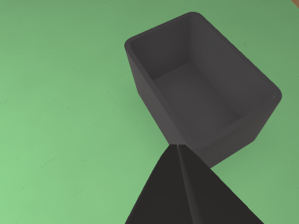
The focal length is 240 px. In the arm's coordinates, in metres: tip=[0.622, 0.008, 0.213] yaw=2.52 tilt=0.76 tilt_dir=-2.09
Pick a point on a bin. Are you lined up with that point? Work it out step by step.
Bin: at (201, 87)
Going straight down, the gripper lands at: (180, 199)
Error right in the picture ≈ 0.032 m
Error up in the picture ≈ 0.132 m
Picture right, in the arm's axes = (cos(yaw), sin(yaw)) = (cos(2.52), sin(2.52)) = (-0.813, 0.582)
Picture up, in the arm's axes = (-sin(yaw), cos(yaw)) = (-0.582, -0.813)
Move = error right × picture right + error up × picture up = 0.032 × (-0.813, 0.582) + 0.132 × (-0.582, -0.813) = (-0.103, -0.089) m
New position = tip + move = (0.622, 0.008) + (-0.103, -0.089) = (0.519, -0.081) m
Length of the move = √((-0.103)² + (-0.089)²) = 0.136 m
Lined up (within 0.02 m)? 0.136 ≥ 0.02, so no
